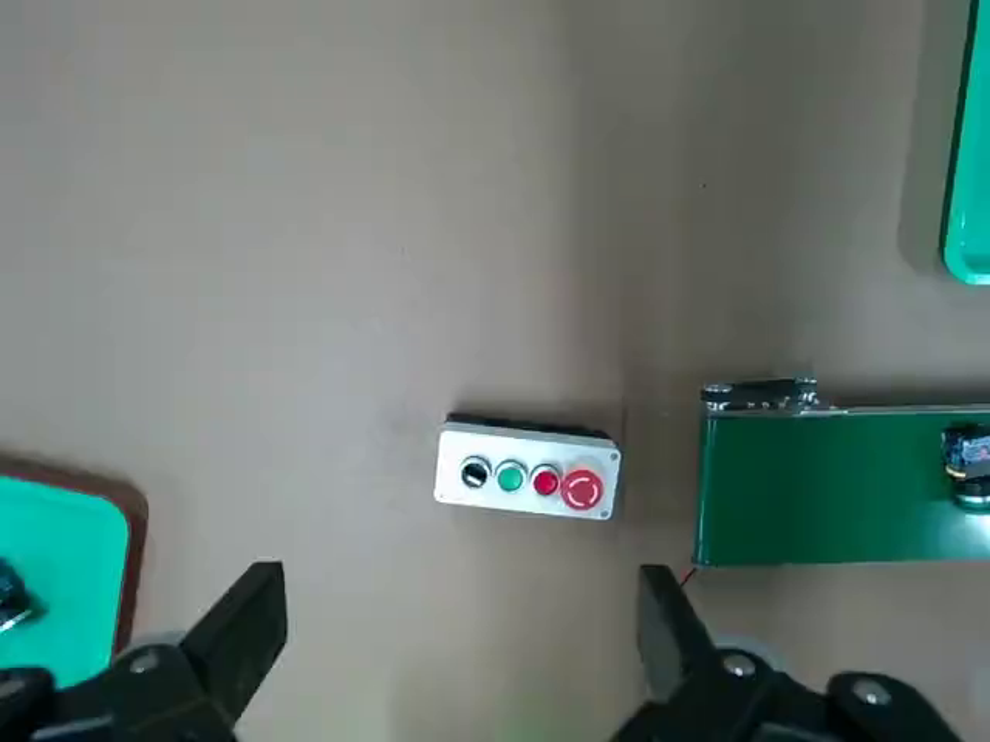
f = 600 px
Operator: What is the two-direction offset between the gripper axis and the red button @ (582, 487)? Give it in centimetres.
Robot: 7.9 cm right, 9.7 cm down
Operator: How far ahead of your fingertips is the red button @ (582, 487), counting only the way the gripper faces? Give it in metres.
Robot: about 0.384 m
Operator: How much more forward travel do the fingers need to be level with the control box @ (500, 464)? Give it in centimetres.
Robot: about 39.6 cm
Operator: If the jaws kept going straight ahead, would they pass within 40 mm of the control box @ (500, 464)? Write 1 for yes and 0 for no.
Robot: 0
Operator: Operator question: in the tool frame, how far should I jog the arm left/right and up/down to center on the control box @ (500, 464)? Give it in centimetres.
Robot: 0.4 cm right, 7.9 cm down
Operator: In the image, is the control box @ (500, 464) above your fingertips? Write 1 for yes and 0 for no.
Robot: 1
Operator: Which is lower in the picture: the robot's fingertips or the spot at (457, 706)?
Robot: the spot at (457, 706)
